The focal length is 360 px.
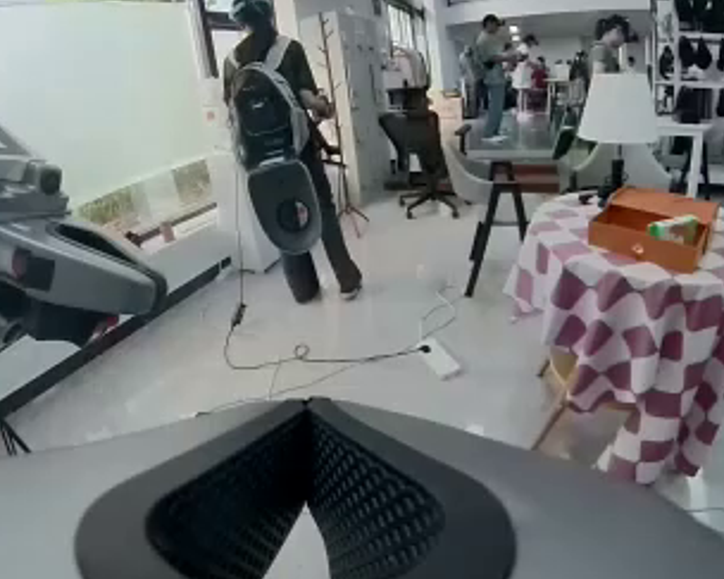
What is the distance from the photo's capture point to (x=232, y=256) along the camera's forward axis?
244.2cm

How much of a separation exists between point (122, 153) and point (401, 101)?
6.566ft

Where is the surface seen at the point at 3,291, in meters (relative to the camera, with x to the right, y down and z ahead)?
(-0.244, 0.012, 0.179)

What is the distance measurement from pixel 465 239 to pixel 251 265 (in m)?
1.514

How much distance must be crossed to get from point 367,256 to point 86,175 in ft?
6.281

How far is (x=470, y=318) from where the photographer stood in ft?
5.747

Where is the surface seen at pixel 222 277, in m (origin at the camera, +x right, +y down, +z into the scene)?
(-0.981, -0.068, 2.427)

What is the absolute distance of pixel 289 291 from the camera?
2.180 metres

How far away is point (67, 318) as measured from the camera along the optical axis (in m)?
0.206

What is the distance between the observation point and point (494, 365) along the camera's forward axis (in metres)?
1.471

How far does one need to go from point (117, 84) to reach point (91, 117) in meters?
0.299

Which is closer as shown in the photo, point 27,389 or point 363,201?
point 27,389

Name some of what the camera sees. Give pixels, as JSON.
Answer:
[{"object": "box", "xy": [660, 220]}]

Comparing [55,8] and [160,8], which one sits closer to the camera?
[55,8]

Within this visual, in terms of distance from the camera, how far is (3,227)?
15.5 cm

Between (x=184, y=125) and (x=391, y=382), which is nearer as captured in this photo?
(x=391, y=382)

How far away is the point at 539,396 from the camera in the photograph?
1.297 meters

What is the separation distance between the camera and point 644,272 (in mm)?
634
